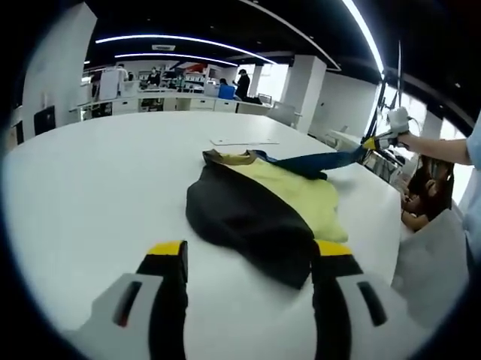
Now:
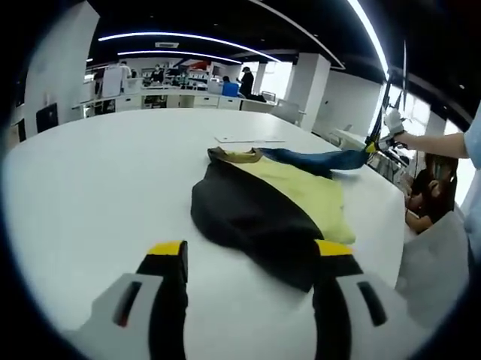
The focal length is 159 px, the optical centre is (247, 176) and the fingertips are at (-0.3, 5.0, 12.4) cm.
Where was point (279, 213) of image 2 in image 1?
[272, 213]
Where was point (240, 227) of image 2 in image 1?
[233, 227]
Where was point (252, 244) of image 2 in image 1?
[245, 242]
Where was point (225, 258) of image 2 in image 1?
[221, 258]
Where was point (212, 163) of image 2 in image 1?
[207, 166]
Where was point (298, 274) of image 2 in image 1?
[292, 273]
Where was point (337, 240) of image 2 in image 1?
[330, 239]
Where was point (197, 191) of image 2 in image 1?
[192, 192]
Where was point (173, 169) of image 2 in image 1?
[169, 170]
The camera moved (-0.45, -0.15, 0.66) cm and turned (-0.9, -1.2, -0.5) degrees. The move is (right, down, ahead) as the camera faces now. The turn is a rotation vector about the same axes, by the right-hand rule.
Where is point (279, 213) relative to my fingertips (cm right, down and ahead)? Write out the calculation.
Same point in image 1: (272, 213)
Lens distortion: small
Without the rotation = (272, 213) rotated by (0.9, 1.2, 0.5) degrees = (275, 211)
Shift in x = 275 − 279 = -4 px, too small to triangulate
Depth by eye ≈ 18.5 cm
Right of the camera ≈ 3.9 cm
Down from the camera ≈ 4.5 cm
Offset = (right, down, depth) − fingertips = (3.9, 4.5, 18.5) − (-0.3, 5.0, 12.4) = (4.2, -0.5, 6.1) cm
Would the fingertips close on that exact spot? no
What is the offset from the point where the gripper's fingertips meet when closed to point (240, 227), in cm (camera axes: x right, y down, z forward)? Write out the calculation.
Same point in image 1: (233, 227)
Lens distortion: small
Without the rotation = (233, 227) rotated by (0.9, 1.2, 0.5) degrees = (236, 224)
Shift in x = 236 − 240 = -4 px, too small to triangulate
Depth by eye ≈ 18.3 cm
Right of the camera ≈ -0.9 cm
Down from the camera ≈ 6.2 cm
Offset = (right, down, depth) − fingertips = (-0.9, 6.2, 18.3) − (-0.3, 5.0, 12.4) = (-0.6, 1.2, 5.9) cm
Would the fingertips close on that exact spot? no
